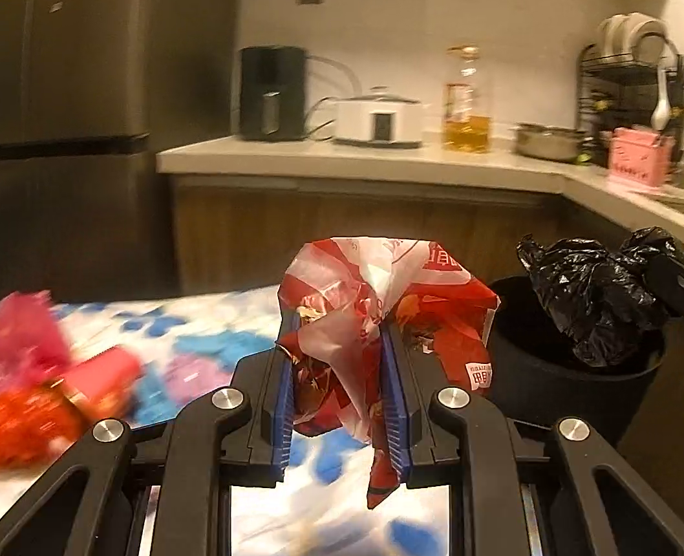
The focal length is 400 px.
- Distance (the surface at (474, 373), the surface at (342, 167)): 0.771 m
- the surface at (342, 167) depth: 0.850 m
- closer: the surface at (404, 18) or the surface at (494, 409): The surface at (494, 409)
